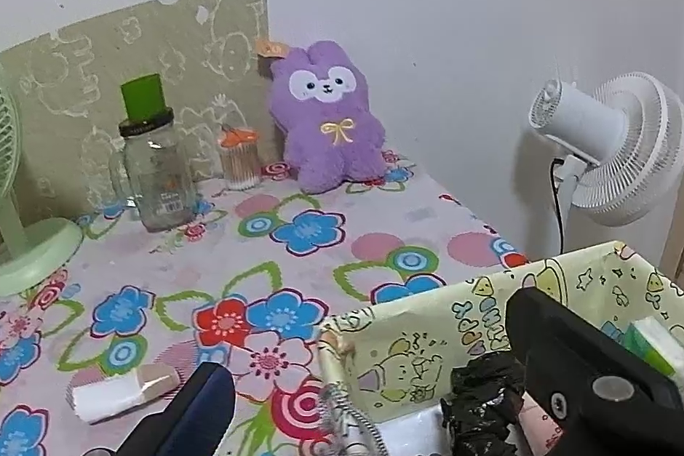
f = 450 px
Q1. When the purple plush bunny is moved to the white floor fan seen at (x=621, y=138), does it go right or left in the photo? Return JSON.
A1. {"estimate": "right"}

Q2. Would the gripper, opening to 23 centimetres, be too small for the purple plush bunny? Return JSON.
A2. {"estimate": false}

Q3. Left or right: which way does the white floor fan travel to reach the yellow cartoon-print fabric bin seen at (x=391, y=355) in this shot? Return JSON.
A3. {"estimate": "left"}

Q4. would the white floor fan travel farther from the camera or closer to it on its way to the yellow cartoon-print fabric bin seen at (x=391, y=355)? Return JSON.
A4. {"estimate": "closer"}

Q5. Which direction in the image, down or up, should the purple plush bunny be moved toward the yellow cartoon-print fabric bin seen at (x=391, y=355)? Return JSON.
A5. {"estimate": "down"}

Q6. quick depth q: does the yellow cartoon-print fabric bin seen at (x=391, y=355) need to go farther from the cam or closer to the cam to get to the purple plush bunny? Return JSON.
A6. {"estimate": "farther"}

Q7. The yellow cartoon-print fabric bin seen at (x=391, y=355) remains still. In the picture, must the white floor fan travel down or up to get to it? Return JSON.
A7. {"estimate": "down"}

